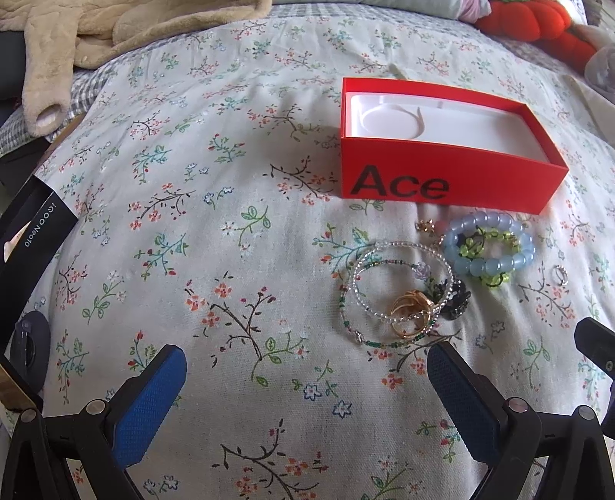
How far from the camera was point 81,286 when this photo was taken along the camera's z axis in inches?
6.93

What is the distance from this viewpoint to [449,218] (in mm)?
196

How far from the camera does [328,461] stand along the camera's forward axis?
0.117 meters

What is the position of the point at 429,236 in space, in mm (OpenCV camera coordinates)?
(87, -16, 189)

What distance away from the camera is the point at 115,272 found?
0.180 metres

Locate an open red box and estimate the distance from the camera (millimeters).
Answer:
(454, 181), 177 millimeters

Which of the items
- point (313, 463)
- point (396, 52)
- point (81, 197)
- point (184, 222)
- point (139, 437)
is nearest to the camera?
point (139, 437)

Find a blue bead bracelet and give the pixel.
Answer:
[488,248]

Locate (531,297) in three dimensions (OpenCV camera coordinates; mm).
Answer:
(156, 27, 150)

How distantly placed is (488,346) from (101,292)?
10.75 inches

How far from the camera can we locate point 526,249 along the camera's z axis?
16.7cm

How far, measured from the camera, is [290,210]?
202mm

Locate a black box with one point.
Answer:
(27,239)

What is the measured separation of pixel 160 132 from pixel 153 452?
1.008 ft

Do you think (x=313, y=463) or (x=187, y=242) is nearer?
(x=313, y=463)

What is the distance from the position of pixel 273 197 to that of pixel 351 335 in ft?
0.376

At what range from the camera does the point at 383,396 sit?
0.134m

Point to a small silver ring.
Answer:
(560, 275)

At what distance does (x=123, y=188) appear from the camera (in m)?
0.226

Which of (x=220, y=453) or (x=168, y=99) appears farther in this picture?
(x=168, y=99)

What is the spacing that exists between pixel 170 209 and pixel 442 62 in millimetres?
463
